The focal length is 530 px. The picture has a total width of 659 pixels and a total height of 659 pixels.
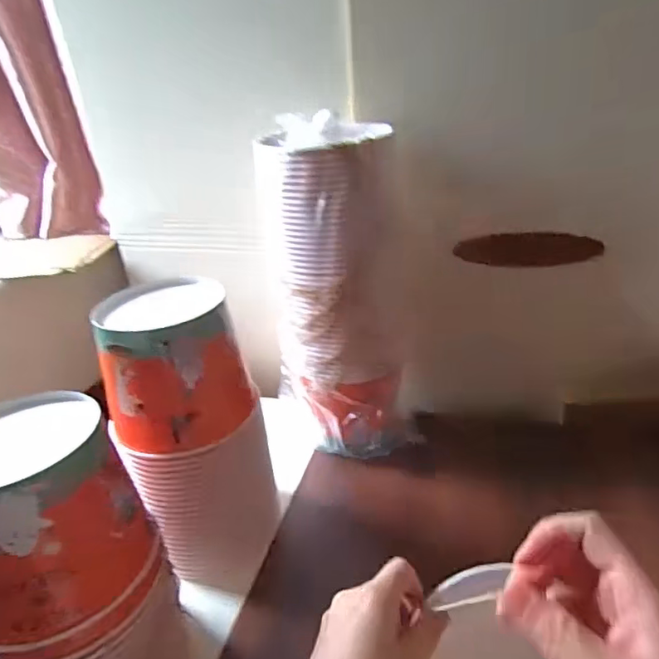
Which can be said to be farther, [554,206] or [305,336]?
[554,206]

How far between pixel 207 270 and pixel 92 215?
0.35 meters

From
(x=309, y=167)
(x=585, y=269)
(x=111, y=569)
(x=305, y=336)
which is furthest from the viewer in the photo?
(x=585, y=269)

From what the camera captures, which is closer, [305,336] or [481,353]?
[305,336]

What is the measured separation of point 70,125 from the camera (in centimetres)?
107.4

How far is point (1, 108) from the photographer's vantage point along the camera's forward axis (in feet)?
3.55

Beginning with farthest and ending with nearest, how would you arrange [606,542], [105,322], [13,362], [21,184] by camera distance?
[21,184]
[13,362]
[105,322]
[606,542]

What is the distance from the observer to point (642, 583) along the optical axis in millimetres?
216

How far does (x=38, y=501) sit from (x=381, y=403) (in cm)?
46.4

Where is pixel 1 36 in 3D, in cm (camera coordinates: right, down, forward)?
(-62.7, -56.0, 102.1)

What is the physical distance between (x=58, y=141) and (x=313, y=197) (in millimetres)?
739

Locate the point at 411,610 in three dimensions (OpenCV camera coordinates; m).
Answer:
(0.055, 0.191, 0.363)

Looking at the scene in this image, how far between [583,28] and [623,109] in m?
0.13

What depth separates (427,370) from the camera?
36.92 inches

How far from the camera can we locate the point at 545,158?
2.821ft

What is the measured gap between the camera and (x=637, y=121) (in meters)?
0.74

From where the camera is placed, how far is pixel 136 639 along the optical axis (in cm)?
47.9

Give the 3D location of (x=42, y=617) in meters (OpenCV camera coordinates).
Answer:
(-0.222, 0.223, 0.414)

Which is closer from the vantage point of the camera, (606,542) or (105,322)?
(606,542)

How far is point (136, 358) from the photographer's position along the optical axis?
513 millimetres

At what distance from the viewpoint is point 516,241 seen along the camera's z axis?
0.75m

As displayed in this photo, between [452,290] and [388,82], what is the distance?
386 mm

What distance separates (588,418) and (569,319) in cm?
15.4
